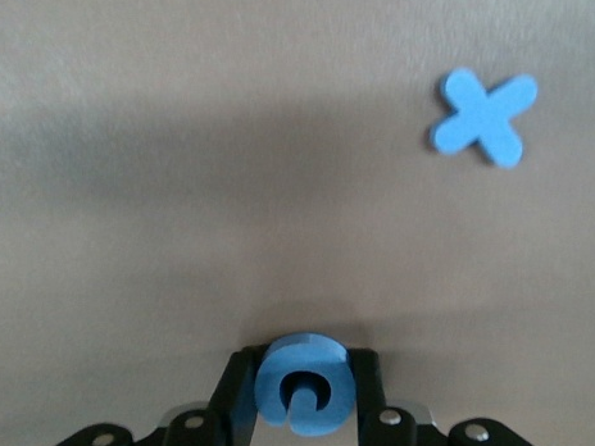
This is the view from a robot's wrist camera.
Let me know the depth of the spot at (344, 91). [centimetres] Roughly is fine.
~14 cm.
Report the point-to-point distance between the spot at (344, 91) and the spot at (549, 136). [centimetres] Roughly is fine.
~6 cm.
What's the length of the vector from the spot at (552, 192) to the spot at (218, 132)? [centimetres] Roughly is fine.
~10 cm.
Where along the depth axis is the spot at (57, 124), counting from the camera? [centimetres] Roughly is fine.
~15 cm.
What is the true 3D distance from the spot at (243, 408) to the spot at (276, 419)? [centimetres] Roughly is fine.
~2 cm.
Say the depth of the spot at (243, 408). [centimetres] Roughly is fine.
~14 cm.
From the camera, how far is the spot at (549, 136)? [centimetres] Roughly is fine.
~13 cm.
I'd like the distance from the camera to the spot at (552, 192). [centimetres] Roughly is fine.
~14 cm.
